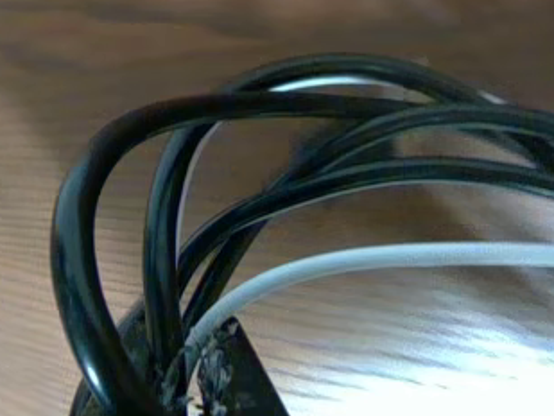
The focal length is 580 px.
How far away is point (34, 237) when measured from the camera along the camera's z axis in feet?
0.696

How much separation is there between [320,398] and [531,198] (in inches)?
3.00

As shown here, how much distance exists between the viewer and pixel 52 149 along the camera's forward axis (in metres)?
0.199

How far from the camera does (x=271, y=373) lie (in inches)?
6.83

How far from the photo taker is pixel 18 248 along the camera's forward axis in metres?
0.217

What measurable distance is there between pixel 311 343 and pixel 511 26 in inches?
3.63

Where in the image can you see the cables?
(65, 255)

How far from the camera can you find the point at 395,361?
0.511 ft

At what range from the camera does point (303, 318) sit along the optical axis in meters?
0.165

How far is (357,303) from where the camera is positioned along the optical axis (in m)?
0.157

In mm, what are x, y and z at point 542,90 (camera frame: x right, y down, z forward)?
(54, -24, 130)

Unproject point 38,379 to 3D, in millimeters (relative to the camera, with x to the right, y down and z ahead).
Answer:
(-96, 70, 226)

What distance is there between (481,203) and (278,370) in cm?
7.3

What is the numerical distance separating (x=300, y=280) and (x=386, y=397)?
36 millimetres

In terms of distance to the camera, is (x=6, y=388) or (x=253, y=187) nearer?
(x=253, y=187)

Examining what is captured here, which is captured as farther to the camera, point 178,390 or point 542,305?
point 542,305

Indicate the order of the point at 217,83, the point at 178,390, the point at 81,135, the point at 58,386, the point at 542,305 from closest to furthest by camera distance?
the point at 178,390, the point at 542,305, the point at 217,83, the point at 81,135, the point at 58,386

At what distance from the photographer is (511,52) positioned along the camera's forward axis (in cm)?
13.1
